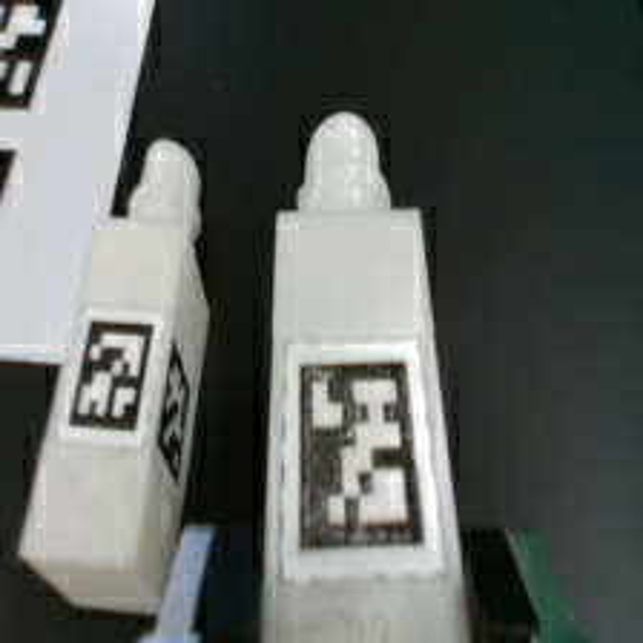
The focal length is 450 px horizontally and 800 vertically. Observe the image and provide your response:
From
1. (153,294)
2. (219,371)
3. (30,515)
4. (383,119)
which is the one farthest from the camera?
(383,119)

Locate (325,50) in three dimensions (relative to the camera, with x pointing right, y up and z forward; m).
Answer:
(0.000, 0.071, 0.216)

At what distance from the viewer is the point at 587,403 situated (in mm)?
159

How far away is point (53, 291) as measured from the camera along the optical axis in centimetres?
17.4

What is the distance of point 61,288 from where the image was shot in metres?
0.17

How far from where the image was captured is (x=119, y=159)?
0.639 feet

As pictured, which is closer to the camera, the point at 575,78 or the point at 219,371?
the point at 219,371

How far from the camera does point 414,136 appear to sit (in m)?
0.20

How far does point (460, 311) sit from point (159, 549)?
4.44 inches

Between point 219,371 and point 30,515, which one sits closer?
point 30,515

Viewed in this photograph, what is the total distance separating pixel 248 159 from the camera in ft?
0.64

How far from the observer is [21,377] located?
0.533 feet

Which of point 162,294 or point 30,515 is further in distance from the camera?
point 162,294

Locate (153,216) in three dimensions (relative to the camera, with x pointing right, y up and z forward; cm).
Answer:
(-5.8, 1.9, 15.2)

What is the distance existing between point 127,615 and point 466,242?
140 millimetres

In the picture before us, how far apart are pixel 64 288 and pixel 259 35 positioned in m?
0.11

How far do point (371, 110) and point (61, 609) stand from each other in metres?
0.16

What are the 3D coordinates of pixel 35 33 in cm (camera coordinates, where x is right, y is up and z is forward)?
(-14.1, 7.7, 22.0)

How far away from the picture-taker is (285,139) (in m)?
0.20

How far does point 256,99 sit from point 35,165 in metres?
0.10

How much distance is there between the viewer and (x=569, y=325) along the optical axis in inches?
6.62

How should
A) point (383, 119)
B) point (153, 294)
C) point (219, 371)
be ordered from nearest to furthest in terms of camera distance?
point (153, 294) → point (219, 371) → point (383, 119)

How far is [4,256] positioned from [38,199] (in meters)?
0.02
